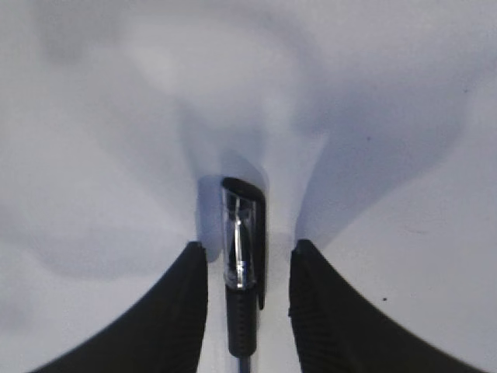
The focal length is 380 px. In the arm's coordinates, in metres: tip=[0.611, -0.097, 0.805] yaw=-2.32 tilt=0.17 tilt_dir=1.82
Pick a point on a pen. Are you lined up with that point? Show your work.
Pen: pixel (244, 201)
Spot straight below the gripper: (246, 251)
Offset right in the picture ≈ -0.001 m
Offset up in the picture ≈ 0.020 m
Picture right, in the arm's axes = (cos(yaw), sin(yaw)) = (cos(-2.32), sin(-2.32)) = (-0.681, -0.732)
Picture up, in the arm's axes = (-sin(yaw), cos(yaw)) = (0.732, -0.681)
Move = offset right × picture right + offset up × picture up = -0.001 × (-0.681, -0.732) + 0.020 × (0.732, -0.681) = (0.015, -0.013) m
Target = tip + move = (0.611, -0.097) + (0.015, -0.013) = (0.626, -0.110) m
Length of the move = √(0.015² + (-0.013)²) = 0.01985 m
Lined up (within 0.02 m)? 0.01985 < 0.02, so yes
